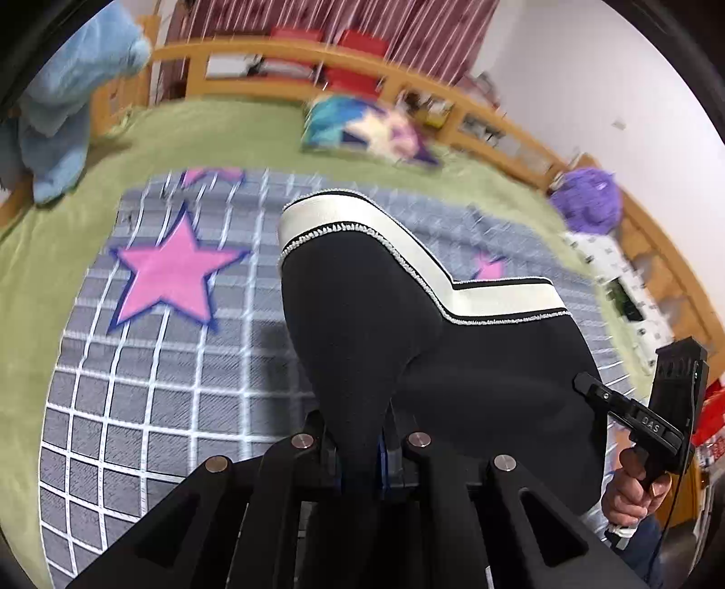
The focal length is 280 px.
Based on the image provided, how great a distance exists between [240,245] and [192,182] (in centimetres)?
15.6

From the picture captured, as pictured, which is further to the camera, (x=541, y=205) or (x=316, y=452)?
(x=541, y=205)

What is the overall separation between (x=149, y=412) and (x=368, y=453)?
20.4cm

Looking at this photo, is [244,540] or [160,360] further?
[160,360]

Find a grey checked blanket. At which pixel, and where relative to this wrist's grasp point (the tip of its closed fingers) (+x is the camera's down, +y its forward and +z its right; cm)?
[150, 385], offset (2.7, 5.7, -18.0)

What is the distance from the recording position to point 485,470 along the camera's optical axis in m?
0.065

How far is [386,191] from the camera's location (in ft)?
1.654

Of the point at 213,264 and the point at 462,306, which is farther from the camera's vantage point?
the point at 213,264

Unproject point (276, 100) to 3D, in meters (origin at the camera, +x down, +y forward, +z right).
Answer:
(-0.713, 0.700, -0.271)

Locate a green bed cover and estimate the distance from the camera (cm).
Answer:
(236,141), 50.7 cm

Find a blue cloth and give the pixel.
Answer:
(64, 104)

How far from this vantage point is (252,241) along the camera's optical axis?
1.064 feet

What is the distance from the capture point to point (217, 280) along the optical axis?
276 millimetres

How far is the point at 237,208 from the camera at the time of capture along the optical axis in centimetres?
33.3

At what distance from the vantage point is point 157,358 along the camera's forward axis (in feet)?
0.669

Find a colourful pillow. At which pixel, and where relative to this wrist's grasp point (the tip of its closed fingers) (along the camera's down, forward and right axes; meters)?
[363, 127], offset (-0.489, 0.440, 0.013)

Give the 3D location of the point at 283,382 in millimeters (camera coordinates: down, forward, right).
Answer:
(60, 236, -66)

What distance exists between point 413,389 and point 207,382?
17.0cm

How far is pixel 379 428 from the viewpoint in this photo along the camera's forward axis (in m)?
0.086

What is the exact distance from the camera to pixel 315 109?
0.592 m

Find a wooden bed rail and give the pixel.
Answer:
[281, 50]

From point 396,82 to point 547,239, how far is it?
0.740 metres

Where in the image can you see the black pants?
(384, 326)
